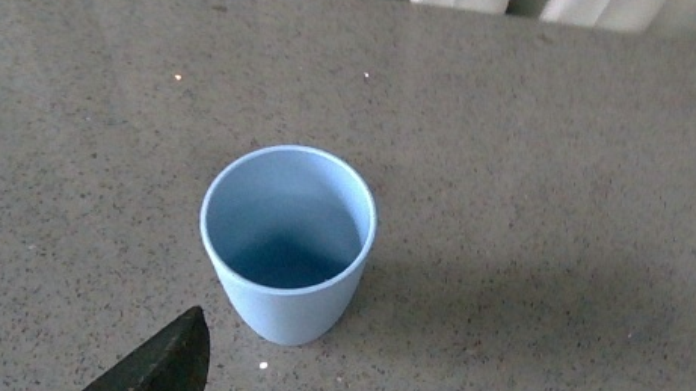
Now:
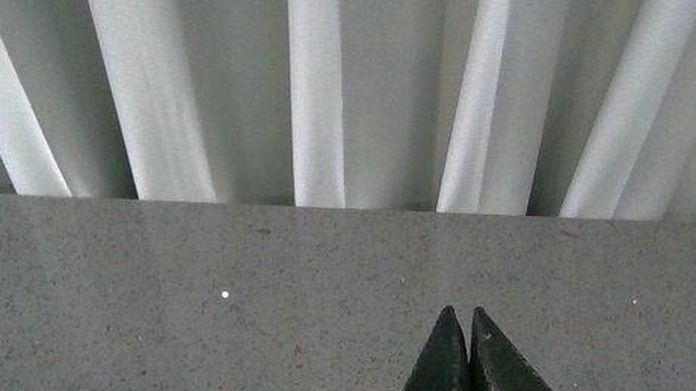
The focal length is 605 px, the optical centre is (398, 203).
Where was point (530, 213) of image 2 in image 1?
[510, 12]
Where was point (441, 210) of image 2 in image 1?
[415, 0]
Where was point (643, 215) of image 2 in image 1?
[627, 26]
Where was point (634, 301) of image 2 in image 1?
[599, 118]
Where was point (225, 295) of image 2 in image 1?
[178, 78]
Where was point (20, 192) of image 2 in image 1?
out of view
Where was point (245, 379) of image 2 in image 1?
[200, 169]
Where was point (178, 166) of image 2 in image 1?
out of view
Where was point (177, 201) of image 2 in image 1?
out of view
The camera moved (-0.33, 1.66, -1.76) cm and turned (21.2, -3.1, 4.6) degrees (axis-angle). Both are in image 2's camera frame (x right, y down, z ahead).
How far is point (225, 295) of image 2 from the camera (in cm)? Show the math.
In image 1: (178, 78)
Lens distortion: small
With the camera's turn undone = (178, 78) rotated by (-21.2, 3.1, -4.6) degrees = (215, 321)
Parallax in y = 321 - 295 = 26 px
Pixels from centre = 321 - 203 = 118 px
Depth = (focal length × move down - pixels from centre × move ahead) / parallax = (605 × 1.66 - 118 × (-1.76)) / 26 = (1004.3 - (-207.68)) / 26 = 1211.98 / 26 = 46.6 cm
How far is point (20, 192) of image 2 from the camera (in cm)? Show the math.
In image 1: out of view, so can't triangulate
Estimated depth ≈ 58.0 cm
